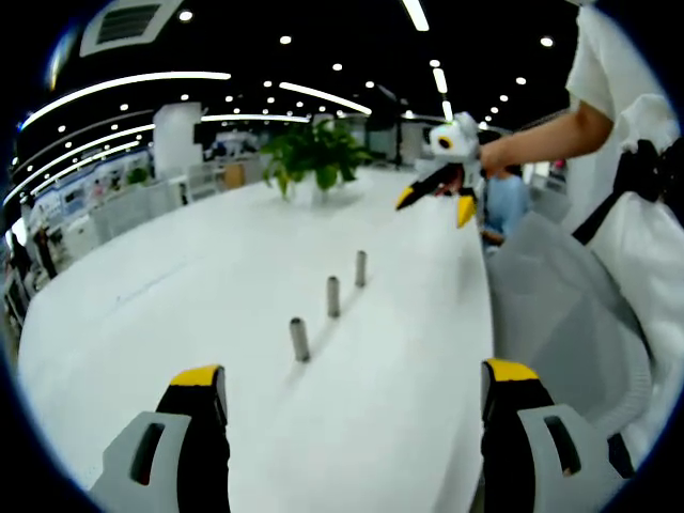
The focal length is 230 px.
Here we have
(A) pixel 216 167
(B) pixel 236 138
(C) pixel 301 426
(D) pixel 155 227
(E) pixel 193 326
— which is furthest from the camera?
(B) pixel 236 138

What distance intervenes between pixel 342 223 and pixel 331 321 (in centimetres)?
36.0

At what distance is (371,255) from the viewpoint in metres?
0.442

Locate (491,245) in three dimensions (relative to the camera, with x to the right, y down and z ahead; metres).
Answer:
(0.687, -0.081, 0.948)

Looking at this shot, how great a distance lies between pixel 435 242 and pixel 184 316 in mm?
527

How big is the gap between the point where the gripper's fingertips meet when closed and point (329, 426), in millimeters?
98

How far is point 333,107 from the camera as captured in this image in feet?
15.742

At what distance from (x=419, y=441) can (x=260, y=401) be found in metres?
0.150

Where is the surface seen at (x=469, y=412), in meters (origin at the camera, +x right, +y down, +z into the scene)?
(0.117, 0.146, 0.162)

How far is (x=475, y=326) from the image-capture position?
26.8 centimetres

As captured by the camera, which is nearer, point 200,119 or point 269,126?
point 200,119

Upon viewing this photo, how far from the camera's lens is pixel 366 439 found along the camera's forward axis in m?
0.149

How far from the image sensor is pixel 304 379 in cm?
20.4

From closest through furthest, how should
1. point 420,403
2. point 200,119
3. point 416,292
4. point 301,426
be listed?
point 301,426
point 420,403
point 416,292
point 200,119

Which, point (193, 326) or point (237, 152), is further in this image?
point (237, 152)

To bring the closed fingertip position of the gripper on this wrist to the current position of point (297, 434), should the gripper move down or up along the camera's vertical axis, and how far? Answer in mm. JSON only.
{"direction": "down", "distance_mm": 90}

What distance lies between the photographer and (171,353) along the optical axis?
0.663 feet

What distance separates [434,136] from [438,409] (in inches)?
15.11

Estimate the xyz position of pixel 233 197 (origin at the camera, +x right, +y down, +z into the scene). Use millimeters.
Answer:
(-545, -305, 939)

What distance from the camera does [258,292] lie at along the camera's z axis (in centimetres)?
32.7

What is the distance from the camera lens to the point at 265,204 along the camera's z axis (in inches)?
30.71

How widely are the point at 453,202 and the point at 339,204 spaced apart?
0.528 metres

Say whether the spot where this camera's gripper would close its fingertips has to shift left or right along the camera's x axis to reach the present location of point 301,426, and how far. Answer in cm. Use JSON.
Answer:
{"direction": "left", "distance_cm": 4.5}

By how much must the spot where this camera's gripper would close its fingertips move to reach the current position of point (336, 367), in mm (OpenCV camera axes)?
(-17, 52, 104)

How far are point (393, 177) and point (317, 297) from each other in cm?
133.9

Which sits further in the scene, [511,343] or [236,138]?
[236,138]

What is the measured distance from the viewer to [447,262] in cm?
42.6
